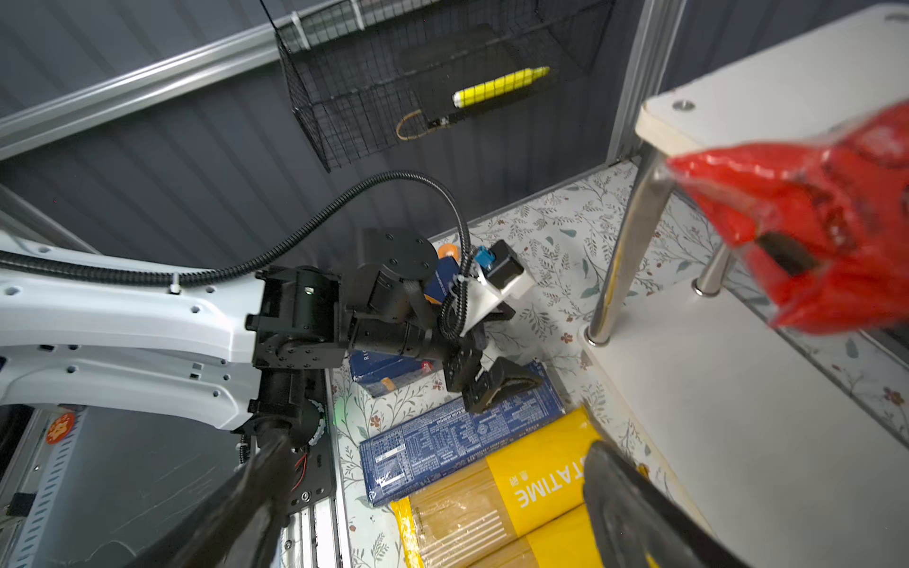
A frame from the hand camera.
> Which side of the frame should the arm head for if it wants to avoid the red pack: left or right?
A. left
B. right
A
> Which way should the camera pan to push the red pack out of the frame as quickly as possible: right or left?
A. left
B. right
A
